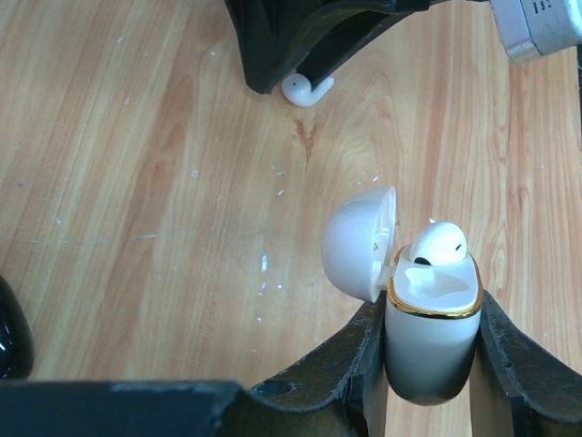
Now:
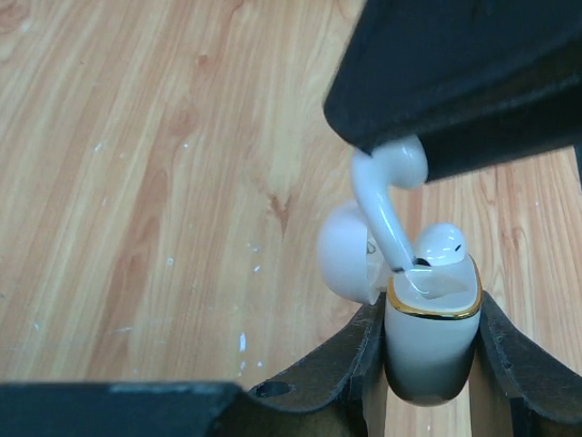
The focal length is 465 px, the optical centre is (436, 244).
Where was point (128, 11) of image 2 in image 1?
out of view
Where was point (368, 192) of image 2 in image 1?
moved
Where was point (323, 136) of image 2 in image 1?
[352, 67]
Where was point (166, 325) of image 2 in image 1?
[190, 237]
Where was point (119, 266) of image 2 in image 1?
[143, 170]
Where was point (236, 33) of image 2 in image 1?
out of view
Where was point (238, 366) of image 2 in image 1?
[259, 286]
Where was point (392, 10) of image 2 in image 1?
moved
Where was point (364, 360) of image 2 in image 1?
on the gripper
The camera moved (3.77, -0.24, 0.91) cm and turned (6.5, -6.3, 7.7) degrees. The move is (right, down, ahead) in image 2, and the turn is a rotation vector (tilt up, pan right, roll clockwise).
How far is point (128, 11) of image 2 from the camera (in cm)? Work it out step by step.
Same point in image 1: out of view, so can't triangulate
Depth by eye ≈ 27.8 cm
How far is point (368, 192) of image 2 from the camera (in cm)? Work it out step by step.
Same point in image 1: it moved, so can't triangulate
Depth by eye ≈ 9.2 cm
